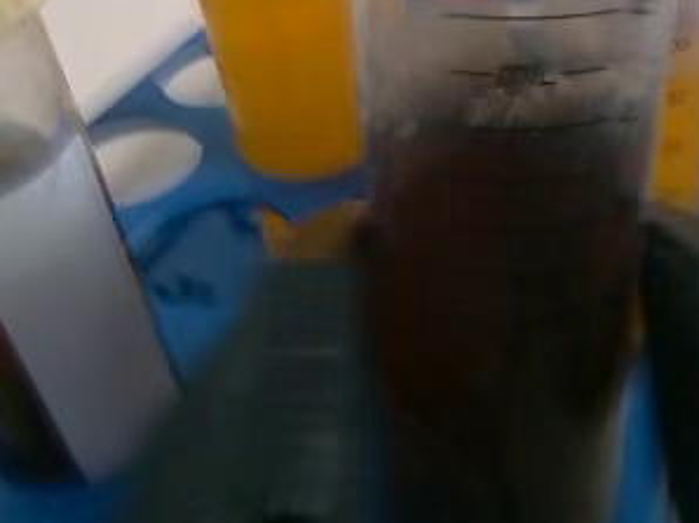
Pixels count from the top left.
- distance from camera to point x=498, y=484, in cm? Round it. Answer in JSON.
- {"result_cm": 9}
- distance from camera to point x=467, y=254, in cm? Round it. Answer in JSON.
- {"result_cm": 8}
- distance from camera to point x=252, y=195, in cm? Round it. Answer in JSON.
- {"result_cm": 17}
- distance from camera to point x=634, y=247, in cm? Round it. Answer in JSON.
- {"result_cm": 8}
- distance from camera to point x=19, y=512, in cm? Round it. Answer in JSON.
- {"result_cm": 12}
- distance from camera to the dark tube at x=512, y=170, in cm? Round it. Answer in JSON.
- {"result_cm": 7}
